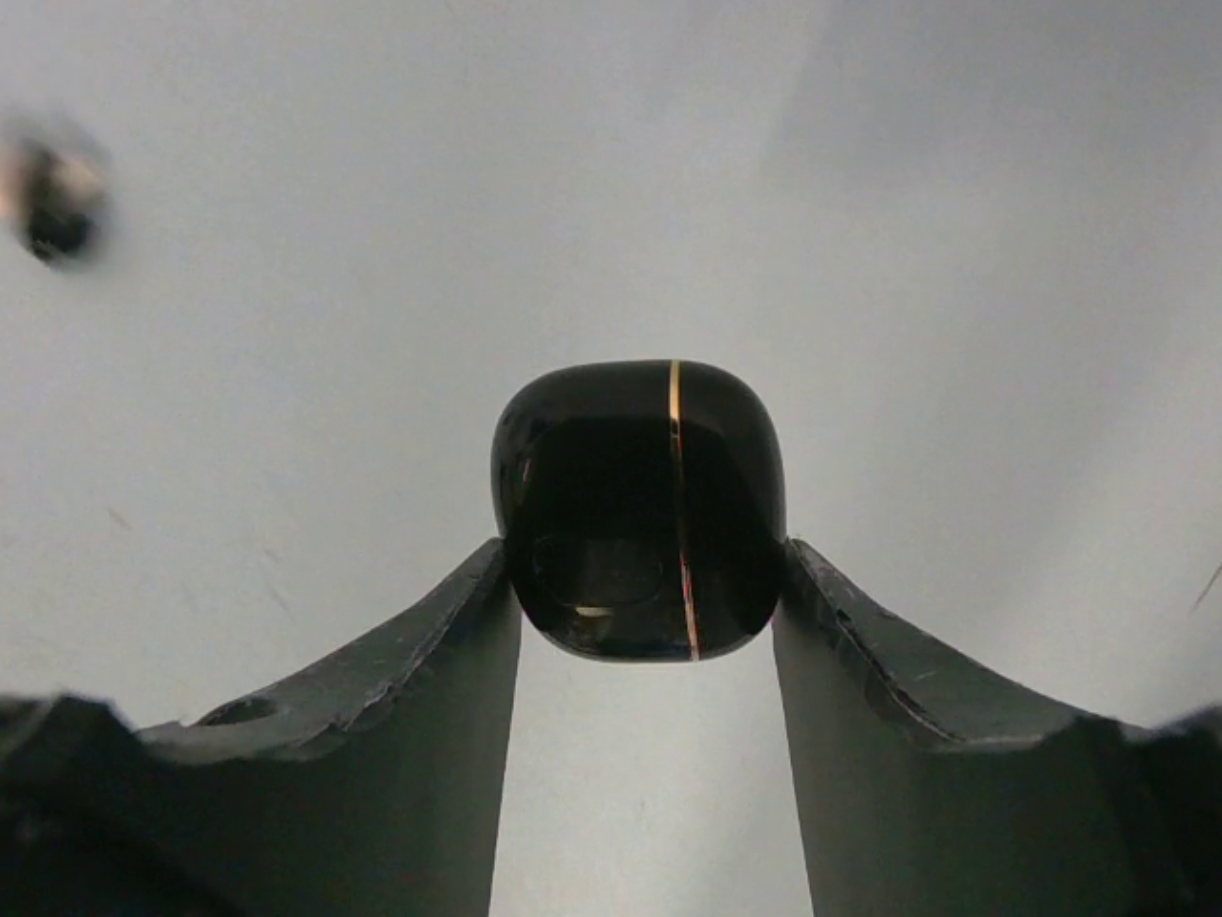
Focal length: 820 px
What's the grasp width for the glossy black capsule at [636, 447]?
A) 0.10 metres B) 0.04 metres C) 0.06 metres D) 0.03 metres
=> B
